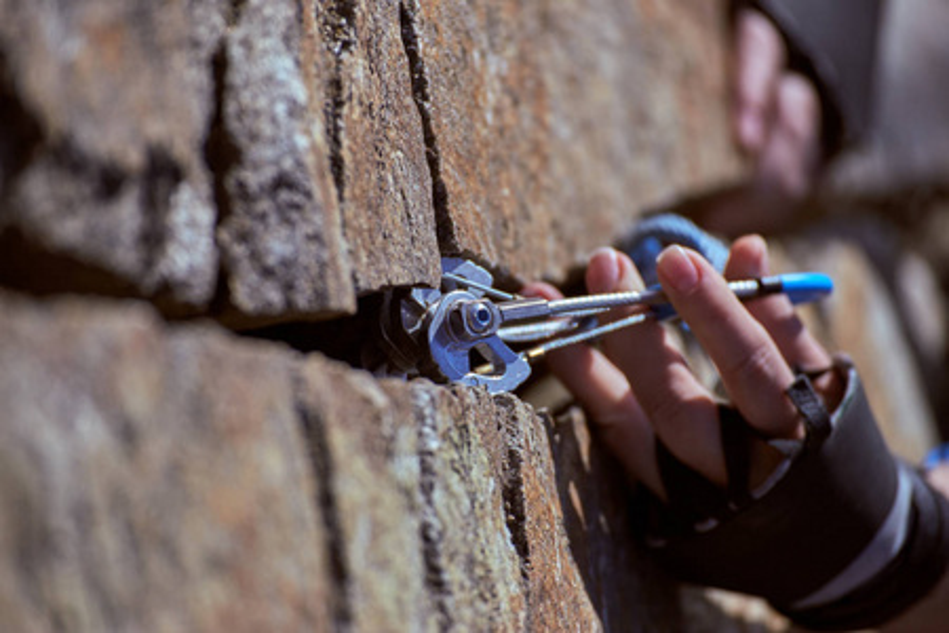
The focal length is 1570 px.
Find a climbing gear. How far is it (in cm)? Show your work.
Position in the image: (507, 321)
Edges: (380, 338), (831, 288)
Span in the image = sqrt((831 - 380)**2 + (338 - 288)**2) = 454 px
Real span ~ 15.0 cm
Distance from the camera = focal length * real span / span in the image = 1570 * 15.0 / 454 = 51.9 cm
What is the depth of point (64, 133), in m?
0.38
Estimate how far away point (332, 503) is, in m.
0.41
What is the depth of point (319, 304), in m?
0.43
